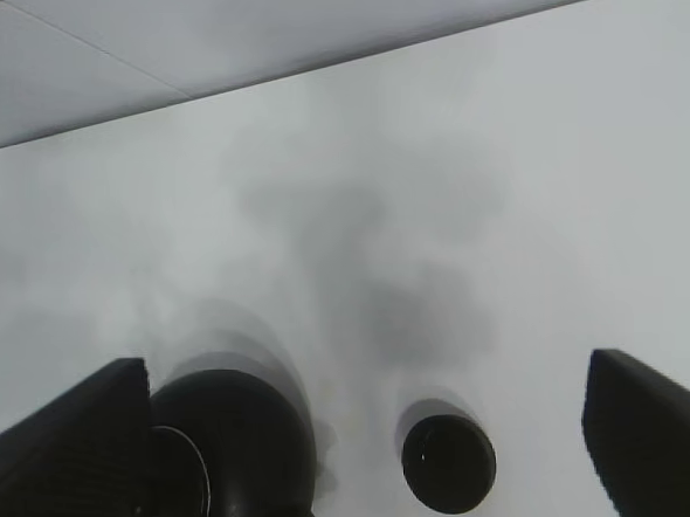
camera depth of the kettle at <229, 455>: 12.7 inches
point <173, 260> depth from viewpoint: 18.3 inches
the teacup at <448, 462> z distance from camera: 13.2 inches
